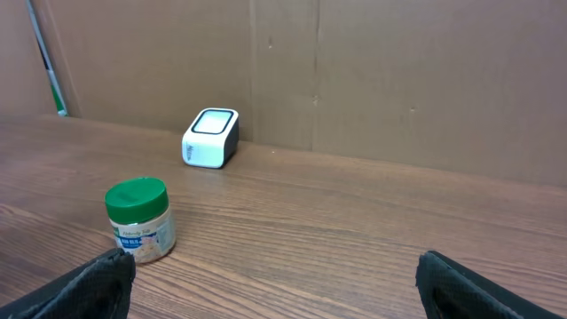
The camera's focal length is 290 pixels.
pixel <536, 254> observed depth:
36.1 centimetres.
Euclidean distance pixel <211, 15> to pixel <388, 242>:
56.7 centimetres.
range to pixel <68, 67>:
88.3 centimetres.
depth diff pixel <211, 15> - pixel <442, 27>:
13.5 centimetres.
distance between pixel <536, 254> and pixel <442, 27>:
36.7 centimetres.
